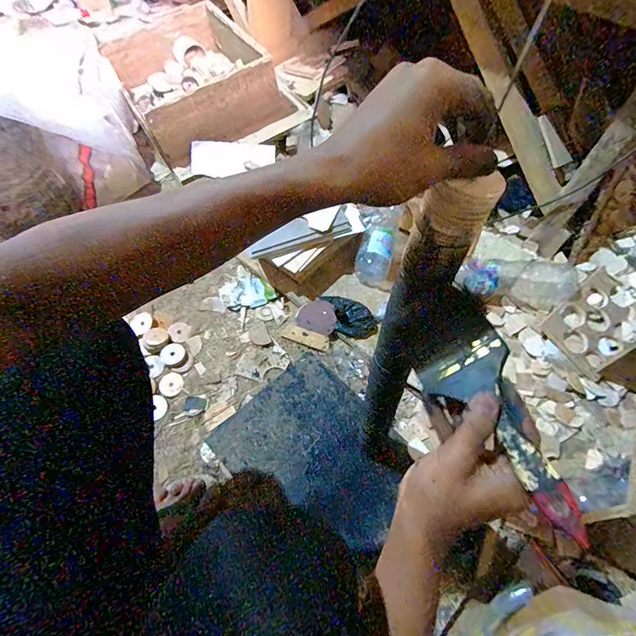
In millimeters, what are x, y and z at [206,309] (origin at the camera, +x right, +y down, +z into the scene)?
(-277, -22, 943)

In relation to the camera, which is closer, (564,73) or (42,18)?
(564,73)

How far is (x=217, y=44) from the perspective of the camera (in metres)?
1.350

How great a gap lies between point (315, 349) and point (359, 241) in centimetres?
30.0

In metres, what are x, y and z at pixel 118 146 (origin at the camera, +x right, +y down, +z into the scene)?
(-0.571, -0.491, 1.088)

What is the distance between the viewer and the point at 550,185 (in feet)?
3.120

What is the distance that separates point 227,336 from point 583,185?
0.916 meters

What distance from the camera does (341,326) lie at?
0.883 m

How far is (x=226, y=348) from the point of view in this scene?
0.869m

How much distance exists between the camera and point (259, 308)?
93.0 centimetres

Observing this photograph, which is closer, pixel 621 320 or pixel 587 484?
pixel 587 484

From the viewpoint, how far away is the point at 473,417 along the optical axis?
28.1 centimetres

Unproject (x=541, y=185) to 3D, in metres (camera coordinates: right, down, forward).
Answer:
(0.567, -0.337, 0.962)

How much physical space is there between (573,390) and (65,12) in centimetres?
249.4

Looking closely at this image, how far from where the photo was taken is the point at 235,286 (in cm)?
94.8

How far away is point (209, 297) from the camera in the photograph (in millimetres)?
954

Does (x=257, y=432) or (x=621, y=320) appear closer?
(x=257, y=432)

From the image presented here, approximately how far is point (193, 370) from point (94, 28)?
5.922ft

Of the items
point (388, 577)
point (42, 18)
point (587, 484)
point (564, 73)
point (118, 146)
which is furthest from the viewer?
point (42, 18)

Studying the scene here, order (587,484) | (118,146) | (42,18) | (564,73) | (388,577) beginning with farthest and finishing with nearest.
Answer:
1. (42,18)
2. (118,146)
3. (564,73)
4. (587,484)
5. (388,577)

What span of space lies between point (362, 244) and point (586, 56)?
0.588m

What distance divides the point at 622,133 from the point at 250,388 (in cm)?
97.0

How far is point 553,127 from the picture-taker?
35.14 inches
